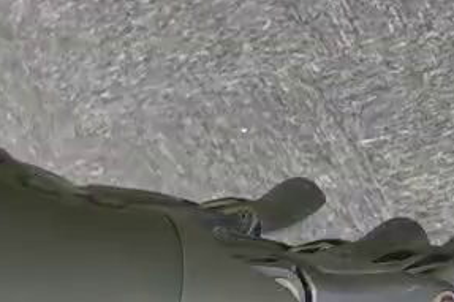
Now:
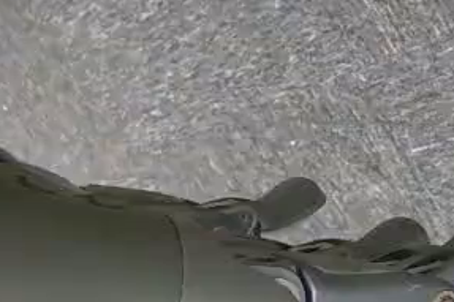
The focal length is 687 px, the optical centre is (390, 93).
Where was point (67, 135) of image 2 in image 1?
[13, 114]
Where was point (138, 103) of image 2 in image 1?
[88, 85]
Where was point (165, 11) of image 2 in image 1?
out of view
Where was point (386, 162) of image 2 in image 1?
[337, 152]
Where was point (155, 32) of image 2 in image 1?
[108, 14]
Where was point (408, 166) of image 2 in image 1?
[358, 157]
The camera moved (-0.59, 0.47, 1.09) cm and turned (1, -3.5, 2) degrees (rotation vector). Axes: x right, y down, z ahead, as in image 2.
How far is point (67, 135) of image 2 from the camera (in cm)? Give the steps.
In image 1: (13, 114)
Lens distortion: small
With the camera's turn undone = (13, 114) rotated by (-1, 3.5, -2) degrees = (67, 137)
Parallax in y = 137 - 135 = 2 px, too small to triangulate
Depth ~ 108.1 cm
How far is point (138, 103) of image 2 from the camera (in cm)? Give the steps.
In image 1: (88, 85)
Lens distortion: small
With the camera's turn undone = (88, 85) rotated by (-1, 3.5, -2) degrees = (137, 107)
Parallax in y = 107 - 103 = 4 px, too small to triangulate
Depth ~ 95.4 cm
